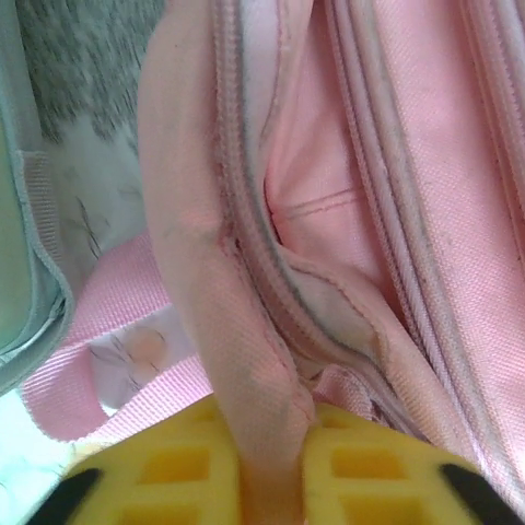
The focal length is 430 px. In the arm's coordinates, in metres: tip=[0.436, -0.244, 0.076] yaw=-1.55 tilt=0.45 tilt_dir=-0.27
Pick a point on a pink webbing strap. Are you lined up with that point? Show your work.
Pink webbing strap: at (123, 292)
Spot straight below the gripper: (272, 419)
Gap right in the picture ≈ -0.040 m
Gap up in the picture ≈ 0.025 m
Picture right, in the arm's axes = (cos(yaw), sin(yaw)) = (cos(-1.55), sin(-1.55)) = (0.021, -1.000)
Picture up, in the arm's axes = (-sin(yaw), cos(yaw)) = (1.000, 0.021)
Move = gap right × picture right + gap up × picture up = -0.040 × (0.021, -1.000) + 0.025 × (1.000, 0.021) = (0.024, 0.041) m
Target = tip + move = (0.436, -0.244) + (0.024, 0.041) = (0.460, -0.203) m
Distance to move = √(0.024² + 0.041²) = 0.048 m
Lined up (within 0.02 m)? 0.048 ≥ 0.02, so no
